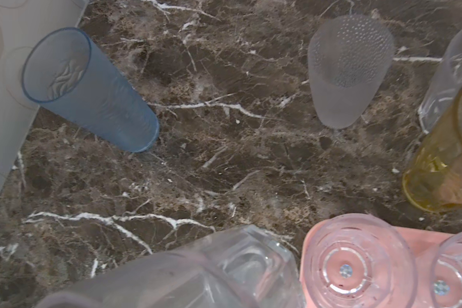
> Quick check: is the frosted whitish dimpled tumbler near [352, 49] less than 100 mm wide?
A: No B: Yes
B
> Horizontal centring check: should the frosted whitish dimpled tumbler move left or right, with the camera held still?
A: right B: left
B
